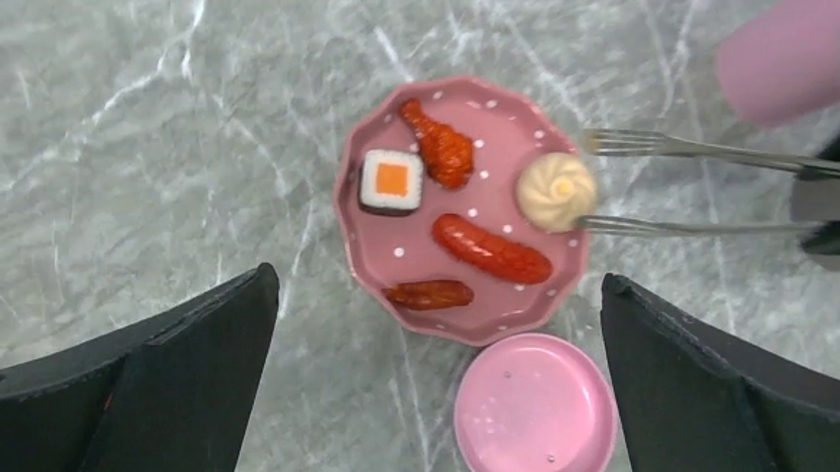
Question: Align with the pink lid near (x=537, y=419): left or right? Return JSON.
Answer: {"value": "right"}

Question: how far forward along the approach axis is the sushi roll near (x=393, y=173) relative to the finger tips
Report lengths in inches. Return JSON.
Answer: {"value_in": 7.3}

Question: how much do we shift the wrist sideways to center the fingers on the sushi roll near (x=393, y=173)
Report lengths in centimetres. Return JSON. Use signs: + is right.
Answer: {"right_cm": -4.2}

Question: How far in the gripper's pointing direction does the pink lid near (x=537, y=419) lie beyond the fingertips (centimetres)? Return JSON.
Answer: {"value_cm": 6.4}

